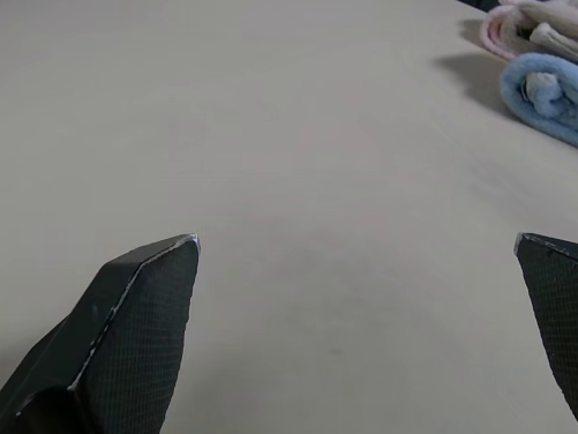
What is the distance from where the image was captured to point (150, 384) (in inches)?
2.93

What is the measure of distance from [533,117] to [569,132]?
2.9 centimetres

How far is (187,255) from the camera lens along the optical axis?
3.79 inches

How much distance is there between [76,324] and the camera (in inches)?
2.52

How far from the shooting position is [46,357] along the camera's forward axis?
0.060 metres

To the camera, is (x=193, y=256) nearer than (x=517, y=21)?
Yes

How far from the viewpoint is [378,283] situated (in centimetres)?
17.4

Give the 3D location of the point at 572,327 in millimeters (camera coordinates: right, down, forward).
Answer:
(50, 20, 78)

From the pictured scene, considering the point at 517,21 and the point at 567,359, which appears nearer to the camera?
the point at 567,359

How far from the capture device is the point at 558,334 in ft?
0.272

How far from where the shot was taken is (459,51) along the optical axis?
18.05 inches

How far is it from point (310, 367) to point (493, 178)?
183mm

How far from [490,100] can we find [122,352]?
14.92 inches

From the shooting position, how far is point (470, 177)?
0.840 ft

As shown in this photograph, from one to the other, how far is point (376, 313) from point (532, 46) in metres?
0.354

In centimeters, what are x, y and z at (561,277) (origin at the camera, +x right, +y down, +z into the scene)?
(5.1, 1.1, 8.2)

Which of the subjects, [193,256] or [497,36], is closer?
[193,256]

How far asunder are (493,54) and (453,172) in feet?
0.968

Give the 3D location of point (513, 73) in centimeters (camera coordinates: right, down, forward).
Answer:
(17.5, -11.2, 34.3)

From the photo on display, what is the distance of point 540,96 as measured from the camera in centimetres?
33.3

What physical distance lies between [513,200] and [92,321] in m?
0.238
